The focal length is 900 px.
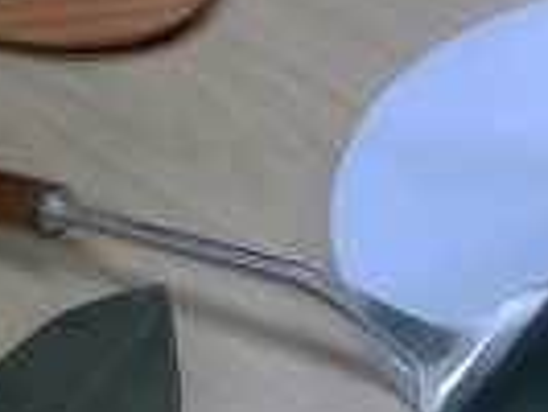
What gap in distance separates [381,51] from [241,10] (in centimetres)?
7.6

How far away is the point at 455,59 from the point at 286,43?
0.080m

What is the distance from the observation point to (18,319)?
28.4 centimetres

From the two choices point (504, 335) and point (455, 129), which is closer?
point (504, 335)

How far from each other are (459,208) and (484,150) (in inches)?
1.04

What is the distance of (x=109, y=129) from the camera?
348mm

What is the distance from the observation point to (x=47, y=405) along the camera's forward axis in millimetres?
76

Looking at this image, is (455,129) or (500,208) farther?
(455,129)

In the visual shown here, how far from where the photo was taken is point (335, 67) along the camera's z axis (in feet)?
1.128

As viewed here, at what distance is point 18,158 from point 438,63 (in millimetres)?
154

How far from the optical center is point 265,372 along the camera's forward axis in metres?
0.241

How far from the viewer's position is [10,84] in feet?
1.289

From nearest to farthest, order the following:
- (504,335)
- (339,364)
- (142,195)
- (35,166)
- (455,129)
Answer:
(504,335)
(339,364)
(455,129)
(142,195)
(35,166)

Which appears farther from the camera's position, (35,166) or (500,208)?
(35,166)

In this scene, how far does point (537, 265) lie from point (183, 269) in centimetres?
10.8

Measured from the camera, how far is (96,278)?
0.947 feet

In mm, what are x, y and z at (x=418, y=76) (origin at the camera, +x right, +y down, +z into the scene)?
(50, -45, 308)

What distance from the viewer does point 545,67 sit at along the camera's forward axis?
0.972 ft

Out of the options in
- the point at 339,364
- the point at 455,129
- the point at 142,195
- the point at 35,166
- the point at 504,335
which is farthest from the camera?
the point at 35,166

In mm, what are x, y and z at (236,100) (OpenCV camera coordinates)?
(-11, -38, 342)

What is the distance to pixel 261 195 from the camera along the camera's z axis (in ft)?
0.976

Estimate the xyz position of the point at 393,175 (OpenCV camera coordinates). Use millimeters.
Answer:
(37, -9, 273)

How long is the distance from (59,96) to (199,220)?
10.9 cm
